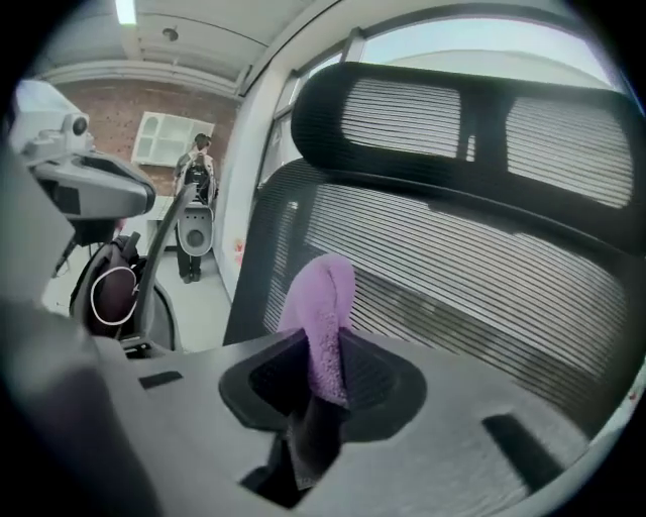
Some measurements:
Along the camera's viewing axis, the surface at column 241, row 190 is 1.4 m out.
From the camera's viewpoint, the closer of the surface at column 226, row 151 and the surface at column 244, row 158 is the surface at column 244, row 158.
The camera is separated from the surface at column 212, row 297 by 1.2 m.
In this image, the depth of the surface at column 238, row 121 is roughly 1.5 m.
The image puts the surface at column 186, row 290 at a depth of 1.2 m.
The surface at column 225, row 128 and the surface at column 212, row 297 sit about 2.5 m from each other.
Measured in 3D, the distance from the surface at column 241, row 190 to the surface at column 226, row 151 is 1.2 m.
Relative to the camera, the surface at column 225, row 128 sits at a depth of 1.8 m.
